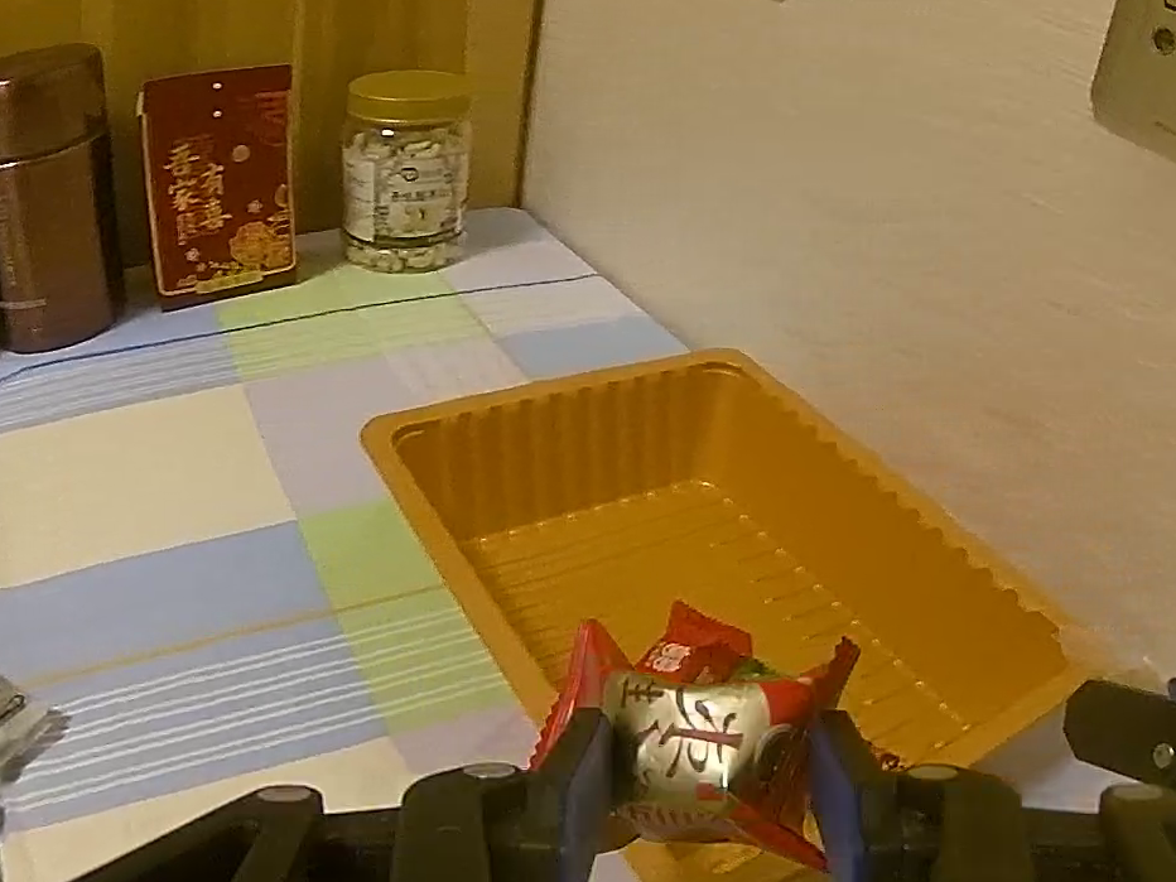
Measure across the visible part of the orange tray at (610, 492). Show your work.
Physical span ≈ 25.9 cm
Opposite edges: (401, 508), (1025, 581)
Span in the image = √((1025 − 401)² + (581 − 508)²) = 628 px
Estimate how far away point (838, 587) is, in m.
0.453
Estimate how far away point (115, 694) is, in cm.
33.2
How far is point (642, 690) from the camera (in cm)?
15.6
